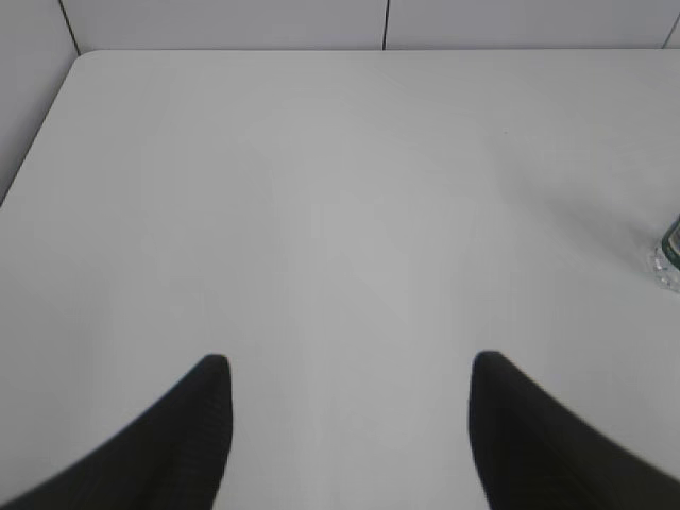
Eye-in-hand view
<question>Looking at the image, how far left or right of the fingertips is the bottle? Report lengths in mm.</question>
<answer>Right 272 mm</answer>
